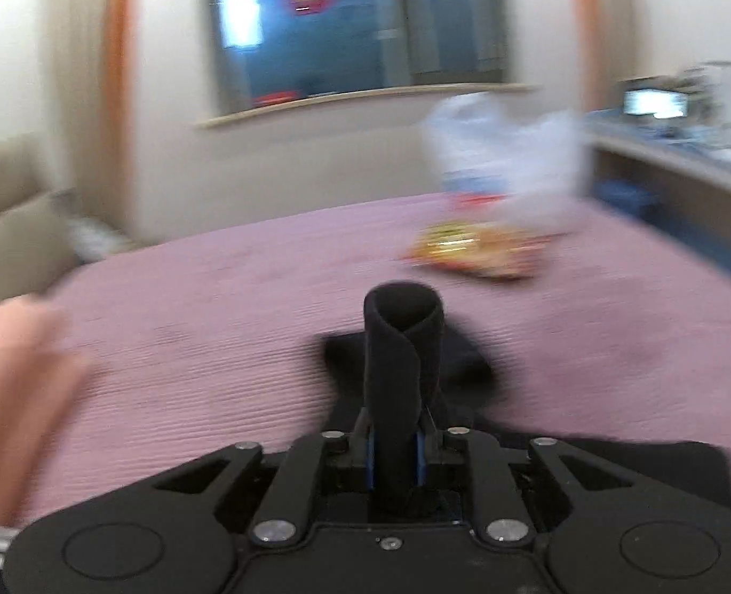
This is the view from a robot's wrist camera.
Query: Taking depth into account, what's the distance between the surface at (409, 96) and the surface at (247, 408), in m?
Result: approximately 1.68 m
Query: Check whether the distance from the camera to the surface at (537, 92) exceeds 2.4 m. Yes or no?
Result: no
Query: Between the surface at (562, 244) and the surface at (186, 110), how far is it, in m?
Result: approximately 1.70 m
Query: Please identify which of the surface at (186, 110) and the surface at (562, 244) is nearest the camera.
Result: the surface at (562, 244)
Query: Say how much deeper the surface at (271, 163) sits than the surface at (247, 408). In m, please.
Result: approximately 1.27 m
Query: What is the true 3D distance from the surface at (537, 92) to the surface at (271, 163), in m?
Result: approximately 1.38 m
